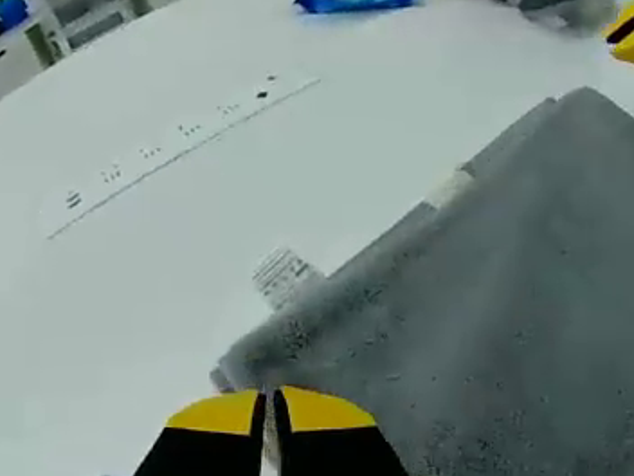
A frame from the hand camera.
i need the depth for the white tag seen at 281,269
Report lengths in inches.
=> Looks like 8.4 in.
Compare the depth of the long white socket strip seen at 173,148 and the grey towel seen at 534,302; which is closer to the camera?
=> I'd say the grey towel.
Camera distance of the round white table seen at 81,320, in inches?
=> Looks like 8.3 in.
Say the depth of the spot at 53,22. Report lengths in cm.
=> Estimated at 165.4 cm.
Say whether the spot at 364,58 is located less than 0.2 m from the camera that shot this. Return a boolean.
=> false
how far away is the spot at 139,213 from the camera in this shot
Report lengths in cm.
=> Close to 26.6 cm.
